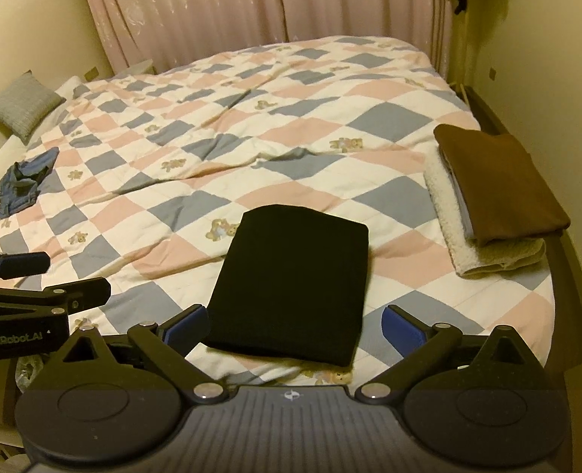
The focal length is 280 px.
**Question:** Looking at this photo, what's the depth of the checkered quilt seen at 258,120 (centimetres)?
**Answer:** 78.3

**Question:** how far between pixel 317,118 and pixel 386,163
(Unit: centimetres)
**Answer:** 24.5

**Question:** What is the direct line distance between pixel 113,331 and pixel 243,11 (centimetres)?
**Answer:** 196.2

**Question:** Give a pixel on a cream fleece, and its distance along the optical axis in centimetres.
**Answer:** 465,245, 40.8 cm

